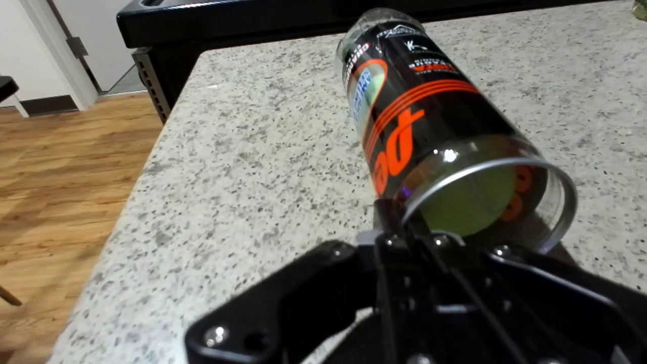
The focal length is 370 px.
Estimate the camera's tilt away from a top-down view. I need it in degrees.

around 49 deg

